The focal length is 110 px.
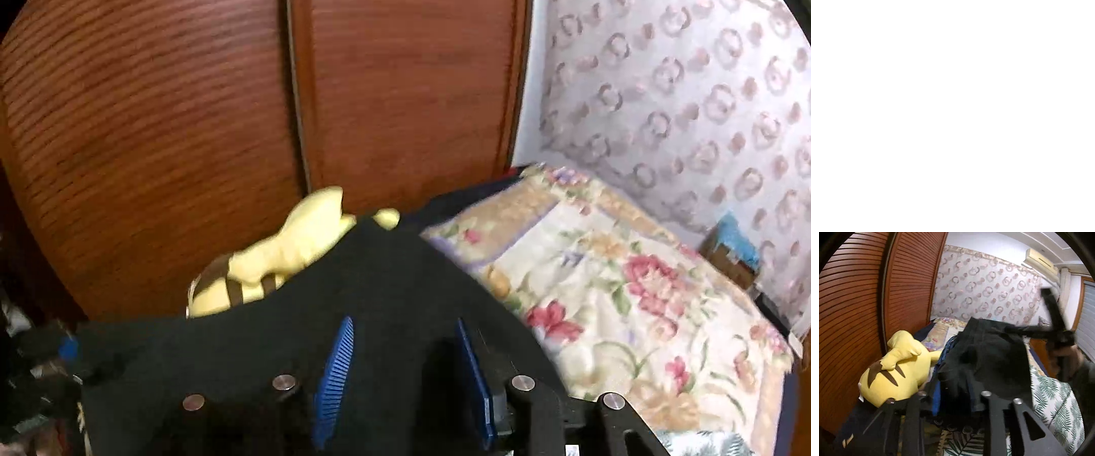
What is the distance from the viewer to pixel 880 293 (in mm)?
407

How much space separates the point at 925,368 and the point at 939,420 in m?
0.401

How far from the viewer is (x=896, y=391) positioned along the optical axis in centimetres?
32.2

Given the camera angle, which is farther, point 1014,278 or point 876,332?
point 1014,278

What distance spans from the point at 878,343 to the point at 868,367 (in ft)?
0.527

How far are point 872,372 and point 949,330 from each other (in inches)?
34.60

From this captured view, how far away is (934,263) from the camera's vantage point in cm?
80.3

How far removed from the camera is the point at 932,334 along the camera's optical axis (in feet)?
2.950

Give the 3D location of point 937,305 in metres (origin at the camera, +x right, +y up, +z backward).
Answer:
(-0.344, 0.864, -1.983)

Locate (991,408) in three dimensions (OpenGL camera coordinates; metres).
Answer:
(0.026, -0.043, -0.065)

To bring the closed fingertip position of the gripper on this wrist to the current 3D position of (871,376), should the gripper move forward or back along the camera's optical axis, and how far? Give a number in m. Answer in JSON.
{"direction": "forward", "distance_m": 0.145}

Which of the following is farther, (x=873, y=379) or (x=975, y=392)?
(x=873, y=379)

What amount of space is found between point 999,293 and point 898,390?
2.057m

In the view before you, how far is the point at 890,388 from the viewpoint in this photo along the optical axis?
308 millimetres

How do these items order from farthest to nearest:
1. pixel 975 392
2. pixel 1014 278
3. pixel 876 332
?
pixel 1014 278
pixel 876 332
pixel 975 392

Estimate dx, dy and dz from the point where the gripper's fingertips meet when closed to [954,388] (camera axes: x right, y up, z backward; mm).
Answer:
(0, -7, 23)

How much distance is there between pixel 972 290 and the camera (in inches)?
68.37

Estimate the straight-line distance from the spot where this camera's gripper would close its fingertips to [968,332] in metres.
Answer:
0.155

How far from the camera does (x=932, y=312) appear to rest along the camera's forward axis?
2.070m

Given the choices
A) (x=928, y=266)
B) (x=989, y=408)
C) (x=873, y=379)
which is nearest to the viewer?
(x=989, y=408)

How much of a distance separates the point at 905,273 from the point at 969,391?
748 millimetres

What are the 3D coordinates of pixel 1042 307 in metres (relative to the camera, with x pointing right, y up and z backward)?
(1.844, 0.875, -1.559)

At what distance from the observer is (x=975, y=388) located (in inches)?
3.57

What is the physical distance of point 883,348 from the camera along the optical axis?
22.83 inches

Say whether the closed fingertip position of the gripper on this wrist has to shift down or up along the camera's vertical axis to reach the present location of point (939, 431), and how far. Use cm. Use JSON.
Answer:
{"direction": "down", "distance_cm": 11.4}

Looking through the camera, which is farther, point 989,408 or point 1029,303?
point 1029,303

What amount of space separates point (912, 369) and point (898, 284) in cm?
50.7
